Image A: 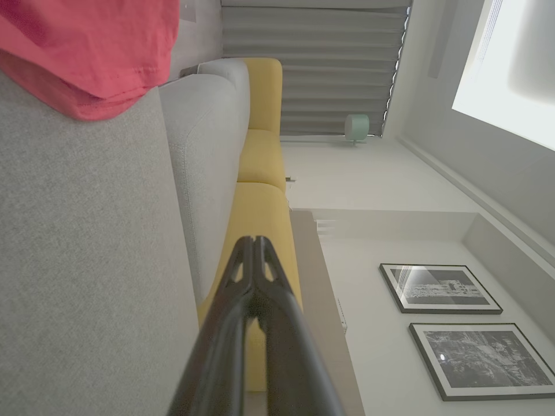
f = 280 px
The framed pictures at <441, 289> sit 1.9 metres from the camera.
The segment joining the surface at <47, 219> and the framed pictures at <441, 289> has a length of 2.2 metres.
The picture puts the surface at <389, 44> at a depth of 3.5 metres.
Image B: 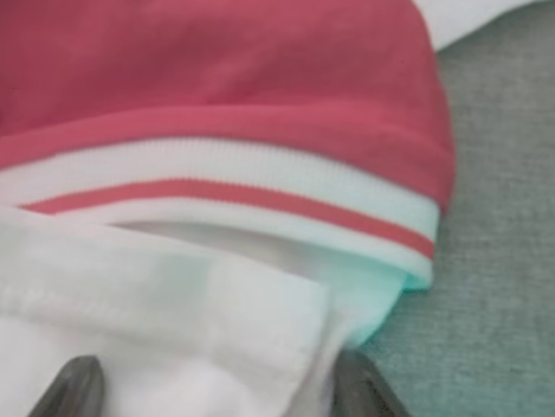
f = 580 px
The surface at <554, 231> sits 0.1 metres from the camera.
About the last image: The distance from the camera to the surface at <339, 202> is 0.1 metres.
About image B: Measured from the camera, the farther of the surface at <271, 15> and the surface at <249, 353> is the surface at <271, 15>.
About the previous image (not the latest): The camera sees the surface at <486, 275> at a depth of 2.1 metres.
